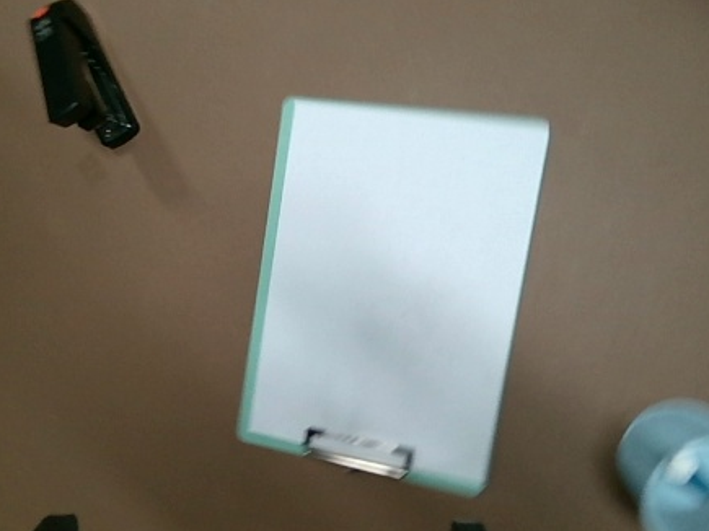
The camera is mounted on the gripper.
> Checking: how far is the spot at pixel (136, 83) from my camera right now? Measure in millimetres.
584
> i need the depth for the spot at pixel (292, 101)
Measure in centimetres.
55.5
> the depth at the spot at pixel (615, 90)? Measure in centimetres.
50.8
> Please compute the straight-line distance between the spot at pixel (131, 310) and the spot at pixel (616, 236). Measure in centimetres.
43.0
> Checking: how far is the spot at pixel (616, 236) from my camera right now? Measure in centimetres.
50.8
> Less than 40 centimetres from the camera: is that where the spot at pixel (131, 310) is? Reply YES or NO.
NO.
